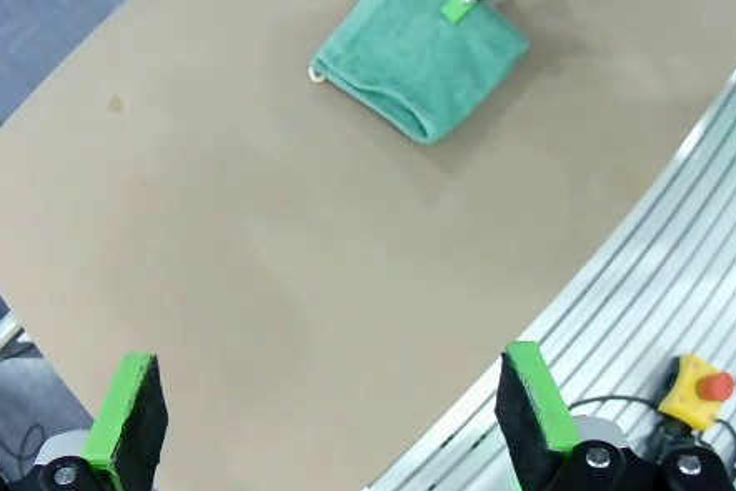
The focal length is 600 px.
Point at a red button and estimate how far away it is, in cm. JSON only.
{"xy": [716, 386], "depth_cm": 59.2}
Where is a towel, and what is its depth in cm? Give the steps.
Position in the image: (423, 69)
Edge pixels: (359, 5), (482, 102)
Size in pixels = sqrt((482 - 359)^2 + (102 - 5)^2) = 157 px
True size ≈ 17.1 cm
Distance from the camera = focal length * true size / size in pixels = 600 * 17.1 / 157 = 65.4 cm
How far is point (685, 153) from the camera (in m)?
0.74
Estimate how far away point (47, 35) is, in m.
1.70
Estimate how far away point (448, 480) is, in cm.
69.8
